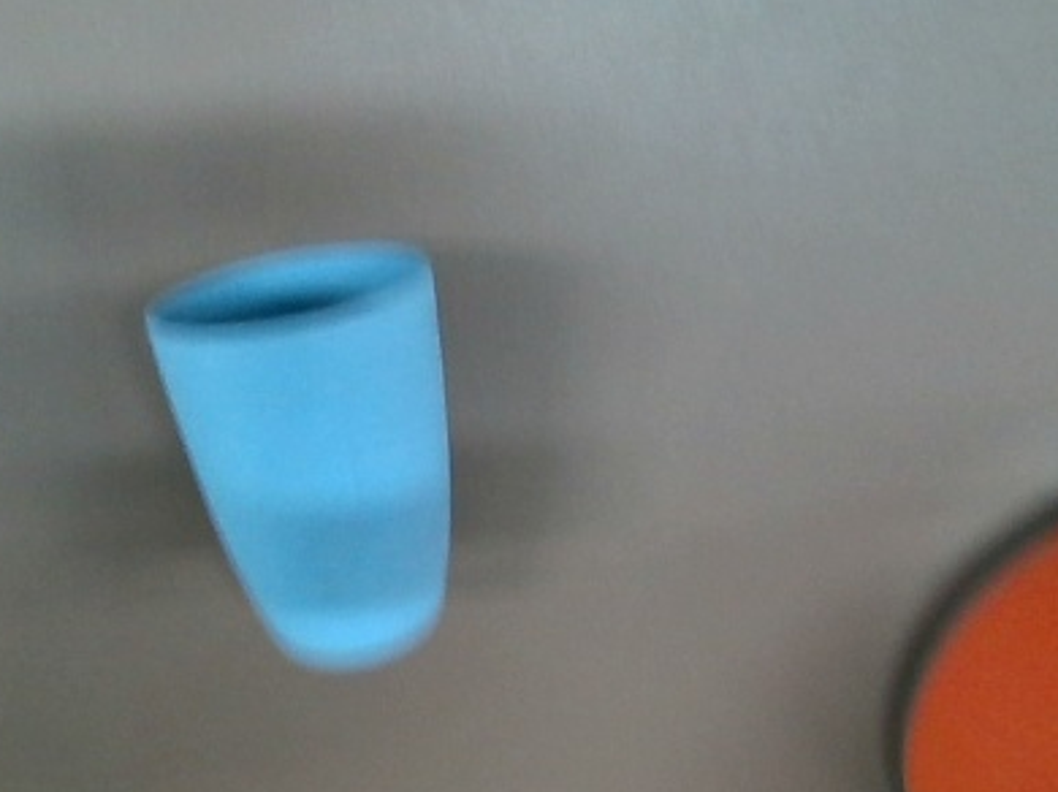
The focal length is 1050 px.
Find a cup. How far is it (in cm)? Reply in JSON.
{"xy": [302, 353], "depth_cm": 26.2}
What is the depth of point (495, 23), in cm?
28.5
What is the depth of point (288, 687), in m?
0.353
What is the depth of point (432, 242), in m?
0.304
